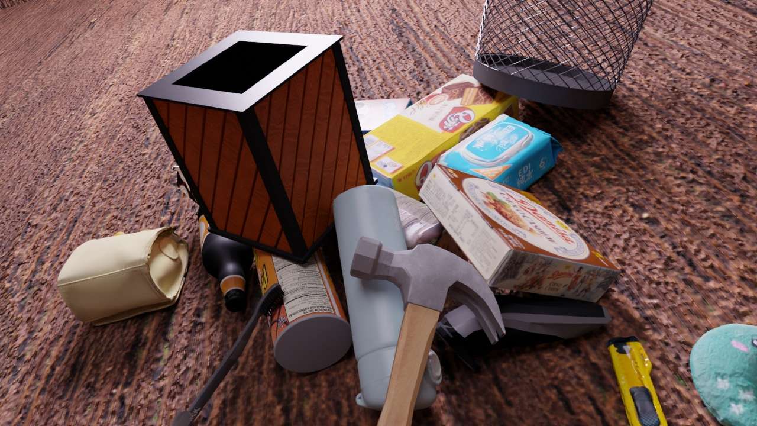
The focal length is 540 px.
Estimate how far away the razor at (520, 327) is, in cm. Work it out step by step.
Edges: (458, 358), (605, 308)
Physical size across the line of sight ≈ 14.0 cm
Size in pixels = √((605 - 458)² + (358 - 308)²) = 155 px
Distance = focal length × physical size / size in pixels = 540 × 14.0 / 155 = 48.8 cm
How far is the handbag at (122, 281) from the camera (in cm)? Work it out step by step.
Edges: (57, 289), (188, 260)
Physical size across the line of sight ≈ 16.3 cm
Size in pixels = √((188 - 57)² + (289 - 260)²) = 134 px
Distance = focal length × physical size / size in pixels = 540 × 16.3 / 134 = 65.7 cm
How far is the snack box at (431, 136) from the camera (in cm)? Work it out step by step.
Edges: (379, 184), (495, 89)
Physical size across the line of sight ≈ 20.1 cm
Size in pixels = √((495 - 379)² + (184 - 89)²) = 150 px
Distance = focal length × physical size / size in pixels = 540 × 20.1 / 150 = 72.4 cm
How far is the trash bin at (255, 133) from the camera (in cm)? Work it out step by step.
Edges: (199, 54), (310, 256)
Physical size across the line of sight ≈ 23.6 cm
Size in pixels = √((310 - 199)² + (256 - 54)²) = 230 px
Distance = focal length × physical size / size in pixels = 540 × 23.6 / 230 = 55.4 cm
